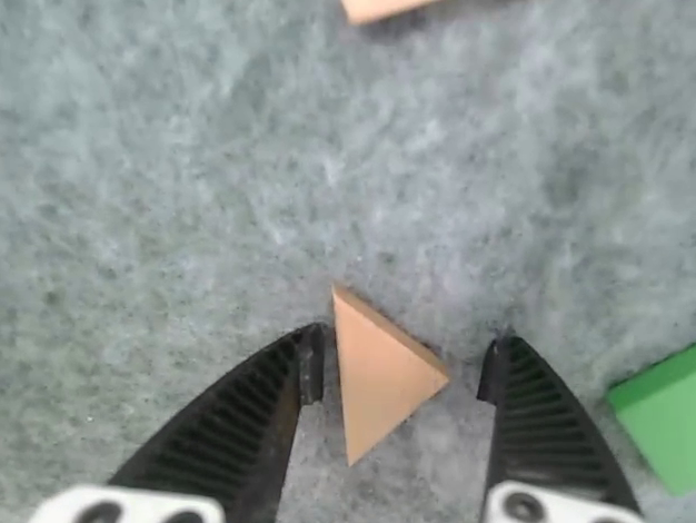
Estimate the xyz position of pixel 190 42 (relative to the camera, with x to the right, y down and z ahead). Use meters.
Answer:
(-0.029, -0.040, 0.093)

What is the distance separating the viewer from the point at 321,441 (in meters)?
0.137

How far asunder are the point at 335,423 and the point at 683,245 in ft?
0.303

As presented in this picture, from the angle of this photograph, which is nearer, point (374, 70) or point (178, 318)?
point (374, 70)

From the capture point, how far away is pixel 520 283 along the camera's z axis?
0.111m

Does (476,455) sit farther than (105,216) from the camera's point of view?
Yes

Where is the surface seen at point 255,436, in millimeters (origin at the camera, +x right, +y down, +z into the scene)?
(-17, 32, 91)

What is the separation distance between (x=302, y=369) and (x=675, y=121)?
0.090 metres

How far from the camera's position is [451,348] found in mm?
120

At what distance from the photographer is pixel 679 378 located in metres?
0.114

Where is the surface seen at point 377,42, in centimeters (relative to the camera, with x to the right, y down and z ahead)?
(0.5, -4.0, 9.1)

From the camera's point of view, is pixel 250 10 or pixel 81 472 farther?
pixel 81 472

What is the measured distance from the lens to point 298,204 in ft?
0.346

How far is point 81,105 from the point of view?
0.099 meters

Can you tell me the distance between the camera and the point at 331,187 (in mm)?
104

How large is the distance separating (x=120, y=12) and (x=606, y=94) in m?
0.090

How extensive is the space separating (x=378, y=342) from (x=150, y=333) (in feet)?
0.182

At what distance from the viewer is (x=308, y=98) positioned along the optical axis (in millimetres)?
96

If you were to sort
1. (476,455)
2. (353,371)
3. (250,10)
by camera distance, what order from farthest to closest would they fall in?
(476,455) > (353,371) > (250,10)

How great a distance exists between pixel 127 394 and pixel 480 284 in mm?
93

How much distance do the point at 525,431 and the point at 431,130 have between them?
5.8 cm

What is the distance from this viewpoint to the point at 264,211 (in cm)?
10.7

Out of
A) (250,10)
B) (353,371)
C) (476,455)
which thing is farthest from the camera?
(476,455)
